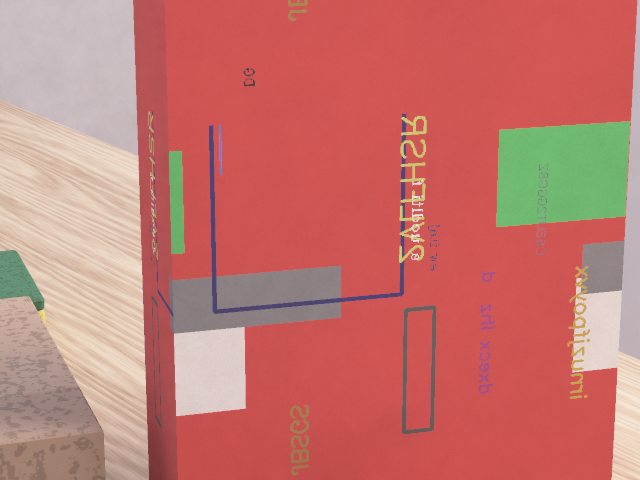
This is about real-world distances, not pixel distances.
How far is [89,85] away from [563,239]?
150.34 inches

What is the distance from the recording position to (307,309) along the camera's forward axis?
1.903 ft

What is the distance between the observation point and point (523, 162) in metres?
0.588

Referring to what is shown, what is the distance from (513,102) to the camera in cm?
58.1

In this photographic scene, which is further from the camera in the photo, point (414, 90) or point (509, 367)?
point (509, 367)

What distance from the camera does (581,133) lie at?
59.2 centimetres

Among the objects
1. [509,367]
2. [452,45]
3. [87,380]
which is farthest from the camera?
[87,380]

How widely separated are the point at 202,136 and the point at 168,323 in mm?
71

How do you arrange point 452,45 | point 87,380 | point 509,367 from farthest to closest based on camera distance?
point 87,380 > point 509,367 > point 452,45

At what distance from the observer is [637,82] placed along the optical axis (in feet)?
6.859

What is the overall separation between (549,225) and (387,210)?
0.210 feet

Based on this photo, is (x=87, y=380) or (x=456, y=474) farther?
(x=87, y=380)

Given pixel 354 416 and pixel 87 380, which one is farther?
pixel 87 380

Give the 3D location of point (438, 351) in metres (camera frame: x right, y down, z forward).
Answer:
(0.044, 0.041, 0.599)

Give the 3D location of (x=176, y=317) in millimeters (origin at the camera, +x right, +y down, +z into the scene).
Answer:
(-50, 27, 567)

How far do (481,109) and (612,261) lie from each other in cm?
8.2

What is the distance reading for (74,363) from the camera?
30.95 inches

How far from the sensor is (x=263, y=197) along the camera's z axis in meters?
0.564

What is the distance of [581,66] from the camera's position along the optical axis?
584 millimetres

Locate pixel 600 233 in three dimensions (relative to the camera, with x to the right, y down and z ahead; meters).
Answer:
(0.105, -0.002, 0.605)

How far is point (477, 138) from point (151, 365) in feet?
0.500

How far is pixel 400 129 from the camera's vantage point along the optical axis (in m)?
0.571

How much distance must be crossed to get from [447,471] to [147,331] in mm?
126
